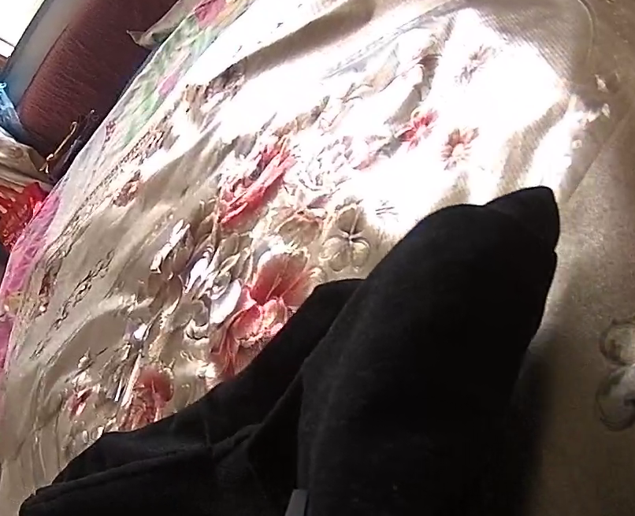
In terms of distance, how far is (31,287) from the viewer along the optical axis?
1058 millimetres

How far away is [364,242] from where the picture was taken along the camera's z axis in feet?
1.098

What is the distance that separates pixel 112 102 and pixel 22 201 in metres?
0.591

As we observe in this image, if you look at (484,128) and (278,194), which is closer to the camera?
(484,128)

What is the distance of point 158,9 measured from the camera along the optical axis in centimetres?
206.9

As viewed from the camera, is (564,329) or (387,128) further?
(387,128)

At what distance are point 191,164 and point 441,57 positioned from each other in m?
0.352

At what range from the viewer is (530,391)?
20.2cm

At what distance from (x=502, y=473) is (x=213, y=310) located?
0.280m

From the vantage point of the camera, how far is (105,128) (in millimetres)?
1291

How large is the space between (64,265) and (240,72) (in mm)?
413

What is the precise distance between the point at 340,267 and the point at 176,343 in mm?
175

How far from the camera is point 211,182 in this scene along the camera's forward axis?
574 millimetres

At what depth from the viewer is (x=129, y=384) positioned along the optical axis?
1.574 ft

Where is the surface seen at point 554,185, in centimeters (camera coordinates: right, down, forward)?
(10.4, -3.5, 24.5)

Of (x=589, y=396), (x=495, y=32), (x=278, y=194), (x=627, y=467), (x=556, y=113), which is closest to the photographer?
(x=627, y=467)

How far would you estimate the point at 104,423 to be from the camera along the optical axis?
0.476 m

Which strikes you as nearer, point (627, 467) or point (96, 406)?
point (627, 467)

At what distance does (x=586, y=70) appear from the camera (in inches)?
10.46

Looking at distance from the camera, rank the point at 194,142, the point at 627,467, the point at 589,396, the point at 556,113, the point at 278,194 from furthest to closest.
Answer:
the point at 194,142 > the point at 278,194 > the point at 556,113 > the point at 589,396 > the point at 627,467

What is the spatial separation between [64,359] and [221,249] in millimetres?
301

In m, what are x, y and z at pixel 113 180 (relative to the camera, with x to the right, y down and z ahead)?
(-0.334, -0.138, 0.931)

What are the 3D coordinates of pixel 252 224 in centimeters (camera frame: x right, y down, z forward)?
(-5.1, -2.6, 45.9)
